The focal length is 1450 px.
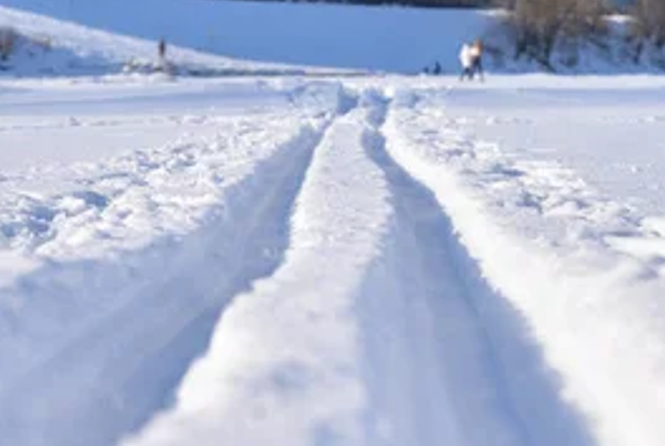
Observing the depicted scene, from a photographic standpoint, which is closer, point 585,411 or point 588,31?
point 585,411

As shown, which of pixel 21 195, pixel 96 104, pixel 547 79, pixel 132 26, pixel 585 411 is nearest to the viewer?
pixel 585 411

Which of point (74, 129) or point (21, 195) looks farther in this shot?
point (74, 129)

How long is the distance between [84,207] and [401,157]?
5.65 meters

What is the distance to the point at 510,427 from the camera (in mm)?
4201

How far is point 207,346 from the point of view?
16.8 feet

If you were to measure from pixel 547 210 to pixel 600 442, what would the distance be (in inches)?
187

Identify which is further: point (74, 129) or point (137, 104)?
point (137, 104)

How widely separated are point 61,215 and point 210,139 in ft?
26.2

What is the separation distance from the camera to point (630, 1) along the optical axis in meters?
75.3

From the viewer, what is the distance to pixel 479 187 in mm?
10231

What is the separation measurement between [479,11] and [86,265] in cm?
6157

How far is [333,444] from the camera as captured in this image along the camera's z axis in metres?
3.78

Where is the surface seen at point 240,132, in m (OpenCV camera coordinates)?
(-1.13, -1.12, 17.85)

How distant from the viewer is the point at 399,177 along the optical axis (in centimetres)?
1187

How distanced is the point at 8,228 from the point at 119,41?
46.6m

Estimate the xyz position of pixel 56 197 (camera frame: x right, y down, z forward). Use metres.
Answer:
(-1.76, -0.16, 9.33)

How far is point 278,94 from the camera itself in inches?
1228

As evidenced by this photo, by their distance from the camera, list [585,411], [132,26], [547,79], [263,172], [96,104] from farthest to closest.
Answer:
1. [132,26]
2. [547,79]
3. [96,104]
4. [263,172]
5. [585,411]

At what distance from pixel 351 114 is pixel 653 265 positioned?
17.0 metres

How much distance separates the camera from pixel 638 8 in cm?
6439

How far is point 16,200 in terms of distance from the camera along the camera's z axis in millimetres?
9187

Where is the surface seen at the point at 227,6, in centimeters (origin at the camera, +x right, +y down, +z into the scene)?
(-445, -924, 6175)
